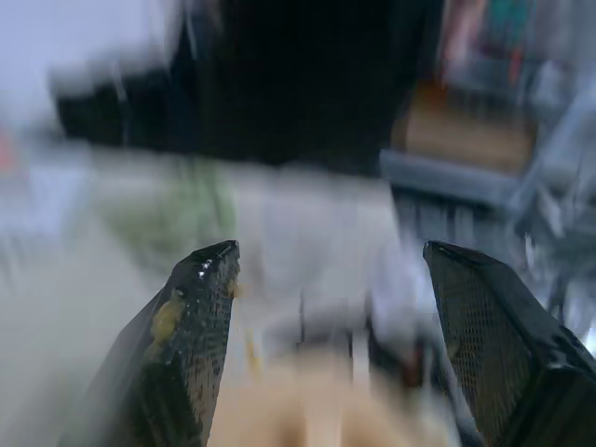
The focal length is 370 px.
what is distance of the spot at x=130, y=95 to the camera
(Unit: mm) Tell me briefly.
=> Depth: 877 millimetres.
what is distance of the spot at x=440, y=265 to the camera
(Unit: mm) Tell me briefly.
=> The spot at x=440, y=265 sits about 96 millimetres away.
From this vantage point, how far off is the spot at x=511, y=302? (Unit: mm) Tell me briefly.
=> 67 millimetres from the camera.
